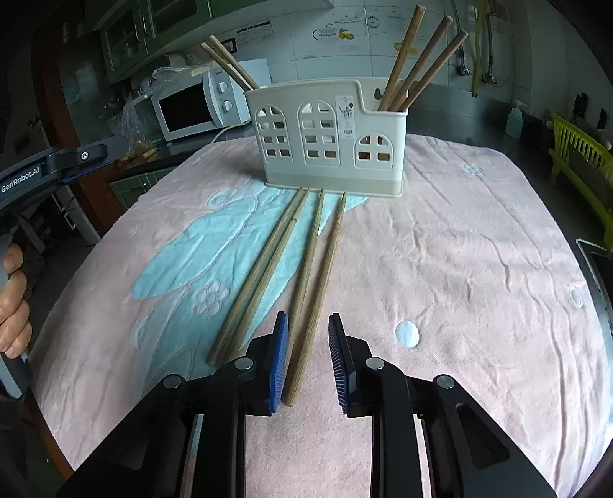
What's the z-distance of the spot at pixel (407, 170) from the camera? (Unit: metres) Return JSON.
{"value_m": 0.315}
How much farther than the spot at pixel (436, 384) is the spot at pixel (377, 221) from the camera? (Unit: metres) Return JSON.
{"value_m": 0.179}
What is the distance between the spot at pixel (389, 254) and the spot at pixel (436, 384), measured point to point? (Unit: metres) Return JSON.
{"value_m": 0.156}
Find the distance between the spot at pixel (287, 99) and the camera. (Unit: metres) Return JSON.
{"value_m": 0.218}
More than 0.042 m between the camera and the spot at pixel (346, 354)? Return JSON.
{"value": true}
Is it more than 0.41 m from the camera to the spot at pixel (389, 254)? Return JSON.
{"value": false}
